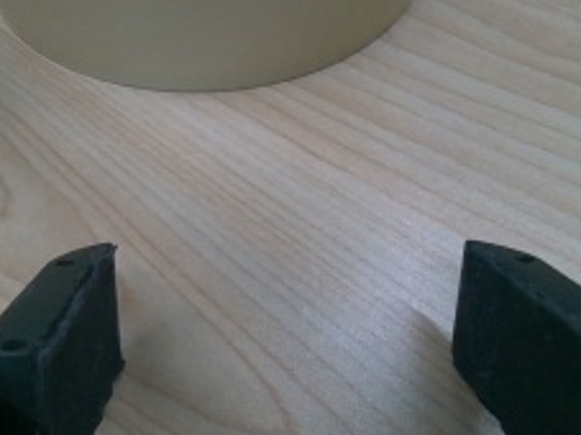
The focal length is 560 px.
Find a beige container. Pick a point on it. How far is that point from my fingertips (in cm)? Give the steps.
Where the fingertips would meet: pixel (283, 272), depth ≈ 11.2 cm
Beige container: pixel (162, 11), depth ≈ 12.0 cm
Ahead = object depth - fingertip depth = 12.0 - 11.2 = 0.8 cm
Right of the fingertips ≈ -2.6 cm
Down from the fingertips ≈ -5.6 cm
Total distance = √(ahead² + right² + down²) = √(0.8² + (-2.6)² + (-5.6)²) = 6.2 cm
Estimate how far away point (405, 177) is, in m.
0.126
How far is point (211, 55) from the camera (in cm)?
13.0
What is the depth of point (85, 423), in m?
0.073
